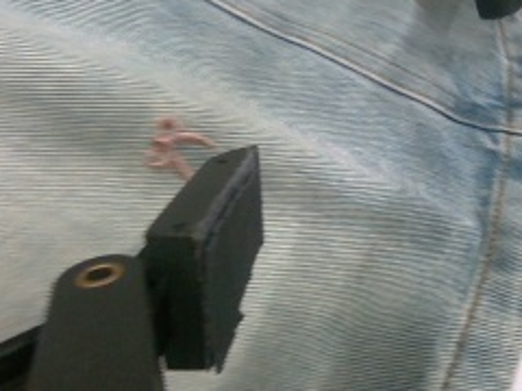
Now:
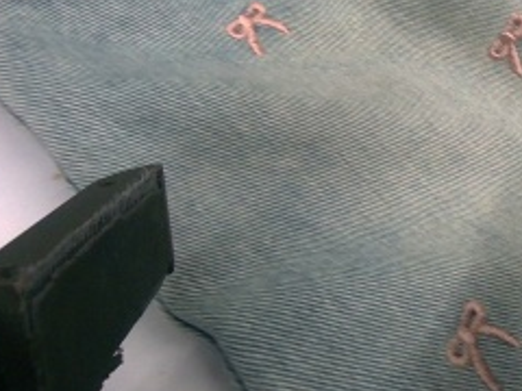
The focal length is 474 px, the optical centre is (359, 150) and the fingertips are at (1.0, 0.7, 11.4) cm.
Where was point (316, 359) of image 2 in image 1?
out of view
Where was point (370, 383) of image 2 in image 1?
out of view
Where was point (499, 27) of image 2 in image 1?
[147, 132]
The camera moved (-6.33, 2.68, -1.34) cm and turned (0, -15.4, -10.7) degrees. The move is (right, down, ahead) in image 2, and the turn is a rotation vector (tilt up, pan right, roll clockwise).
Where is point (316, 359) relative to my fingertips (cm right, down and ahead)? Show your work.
In image 1: out of view, so can't triangulate
Depth ≈ 9.1 cm
Right of the camera = (x − centre x) × depth ÷ focal length = (316 − 359) × 9.1 ÷ 474 = -0.8 cm
Down from the camera = (y − centre y) × depth ÷ focal length = (359 − 150) × 9.1 ÷ 474 = 4.0 cm
From the fingertips = (right, down, depth) − fingertips = (-0.8, 4.0, 9.1) − (1.0, 0.7, 11.4) = (-1.8, 3.3, -2.3) cm
Between the fingers? no
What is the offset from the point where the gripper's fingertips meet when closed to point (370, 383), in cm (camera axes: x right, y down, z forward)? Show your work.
In image 1: out of view, so can't triangulate
Depth ≈ 9.9 cm
Right of the camera = (x − centre x) × depth ÷ focal length = (370 − 359) × 9.9 ÷ 474 = 0.2 cm
Down from the camera = (y − centre y) × depth ÷ focal length = (383 − 150) × 9.9 ÷ 474 = 4.9 cm
From the fingertips = (right, down, depth) − fingertips = (0.2, 4.9, 9.9) − (1.0, 0.7, 11.4) = (-0.8, 4.2, -1.5) cm
Between the fingers? no
